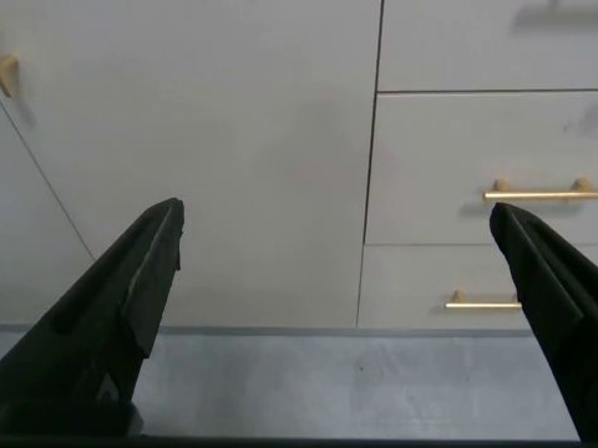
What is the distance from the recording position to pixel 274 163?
0.443 m

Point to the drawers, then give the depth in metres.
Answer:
(511, 148), 0.416 metres

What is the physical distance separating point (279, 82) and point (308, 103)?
0.034 m

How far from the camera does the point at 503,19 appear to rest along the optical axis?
0.328 meters

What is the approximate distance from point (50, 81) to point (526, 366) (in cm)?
78.4

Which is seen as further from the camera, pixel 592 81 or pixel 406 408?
pixel 406 408

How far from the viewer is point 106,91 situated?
394 millimetres

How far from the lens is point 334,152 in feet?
1.408

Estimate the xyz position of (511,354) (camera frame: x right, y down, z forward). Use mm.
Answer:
(368, 226, 688)

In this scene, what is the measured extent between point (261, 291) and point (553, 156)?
419 millimetres

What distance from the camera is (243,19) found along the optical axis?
0.339 meters

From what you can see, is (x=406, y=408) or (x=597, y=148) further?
(x=406, y=408)

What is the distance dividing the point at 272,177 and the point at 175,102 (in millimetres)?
127

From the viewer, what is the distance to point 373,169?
442mm

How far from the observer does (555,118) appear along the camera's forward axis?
15.31 inches

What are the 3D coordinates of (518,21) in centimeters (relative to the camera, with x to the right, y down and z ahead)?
(18.3, -16.8, 32.9)

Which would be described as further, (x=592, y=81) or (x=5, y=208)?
(x=5, y=208)

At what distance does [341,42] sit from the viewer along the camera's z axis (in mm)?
349
